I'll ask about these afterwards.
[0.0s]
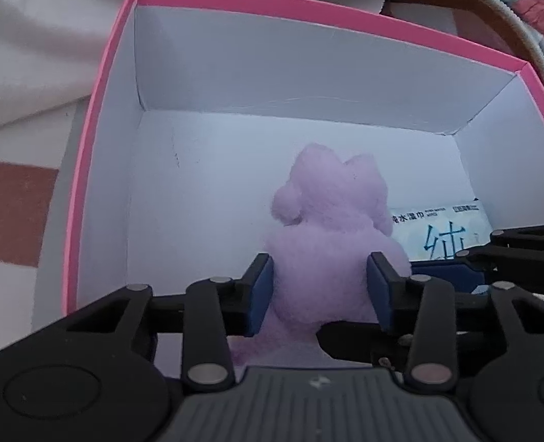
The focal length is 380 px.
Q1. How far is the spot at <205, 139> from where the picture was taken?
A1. 10.3 in

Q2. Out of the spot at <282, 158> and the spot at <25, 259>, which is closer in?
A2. The spot at <25, 259>

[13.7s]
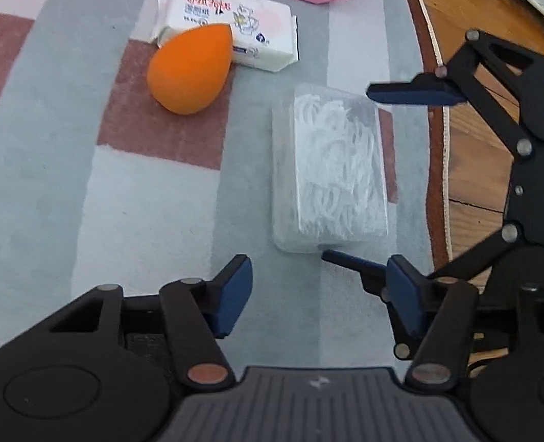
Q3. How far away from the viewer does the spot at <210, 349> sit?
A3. 2.8 in

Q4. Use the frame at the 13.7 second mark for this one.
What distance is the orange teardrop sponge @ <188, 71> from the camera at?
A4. 6.7 in

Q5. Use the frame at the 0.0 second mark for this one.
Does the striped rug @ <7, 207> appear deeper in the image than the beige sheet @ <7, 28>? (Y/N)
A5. Y

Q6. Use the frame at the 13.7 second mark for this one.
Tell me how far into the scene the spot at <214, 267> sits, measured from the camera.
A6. 7.6 in

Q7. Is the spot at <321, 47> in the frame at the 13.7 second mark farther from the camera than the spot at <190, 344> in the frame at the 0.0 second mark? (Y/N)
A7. Y

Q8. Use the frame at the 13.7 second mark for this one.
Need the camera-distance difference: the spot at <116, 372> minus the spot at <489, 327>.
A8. -0.9 in

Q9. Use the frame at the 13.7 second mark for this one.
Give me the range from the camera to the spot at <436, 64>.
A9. 11.6 in

